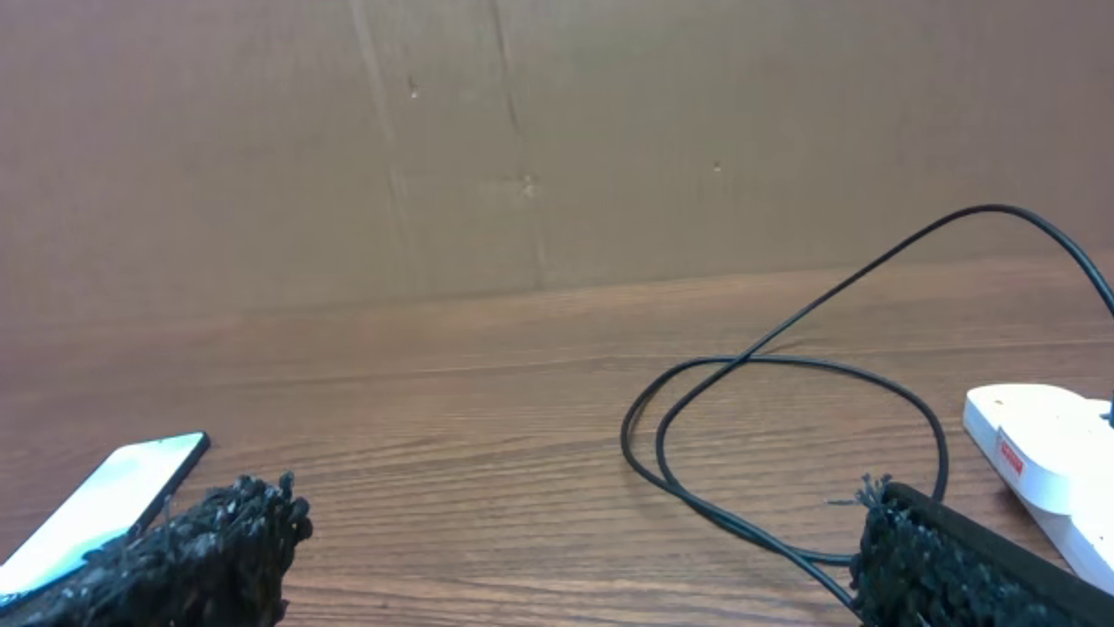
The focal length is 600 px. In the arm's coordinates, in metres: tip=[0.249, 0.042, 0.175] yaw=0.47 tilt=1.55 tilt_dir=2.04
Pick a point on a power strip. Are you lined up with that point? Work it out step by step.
Power strip: pixel (1089, 473)
Going straight down, the gripper lands: below the picture
Offset right in the picture ≈ 0.202 m
Offset up in the picture ≈ 0.130 m
Picture right, in the arm's axes = (cos(yaw), sin(yaw)) = (cos(0.47), sin(0.47)) = (0.892, 0.453)
Picture up, in the arm's axes = (-sin(yaw), cos(yaw)) = (-0.453, 0.892)
Move = offset right × picture right + offset up × picture up = 0.202 × (0.892, 0.453) + 0.130 × (-0.453, 0.892) = (0.121, 0.207) m
Target = tip + move = (0.249, 0.042) + (0.121, 0.207) = (0.370, 0.249) m
Distance to move = √(0.121² + 0.207²) = 0.240 m
Lined up (within 0.02 m)? 0.240 ≥ 0.02, so no
